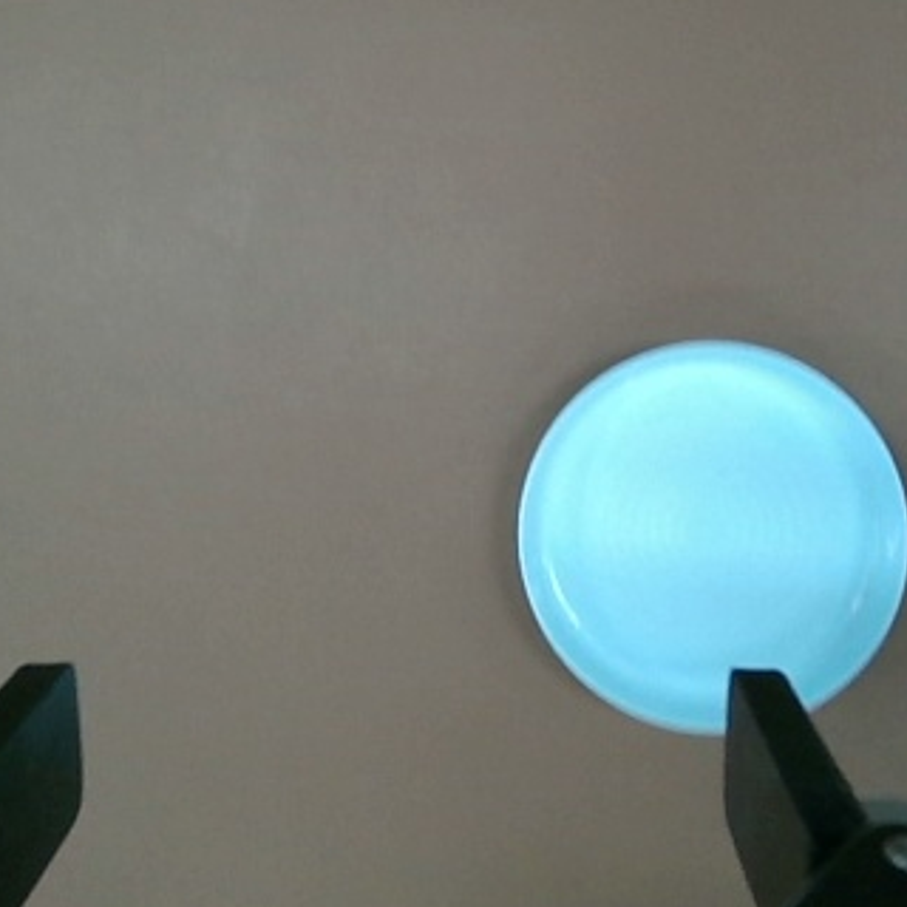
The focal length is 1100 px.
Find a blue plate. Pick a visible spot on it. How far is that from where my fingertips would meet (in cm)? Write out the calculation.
Where the fingertips would meet: pixel (401, 730), depth ≈ 16.4 cm
Blue plate: pixel (712, 531), depth ≈ 54.2 cm
Ahead = object depth - fingertip depth = 54.2 - 16.4 = 37.8 cm
Right of the fingertips ≈ 13.0 cm
Down from the fingertips ≈ 4.4 cm
Straight-line distance = √(ahead² + right² + down²) = √(37.8² + 13.0² + 4.4²) = 40.2 cm
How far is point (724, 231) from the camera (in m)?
0.550
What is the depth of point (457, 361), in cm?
55.8
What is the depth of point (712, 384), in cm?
54.1
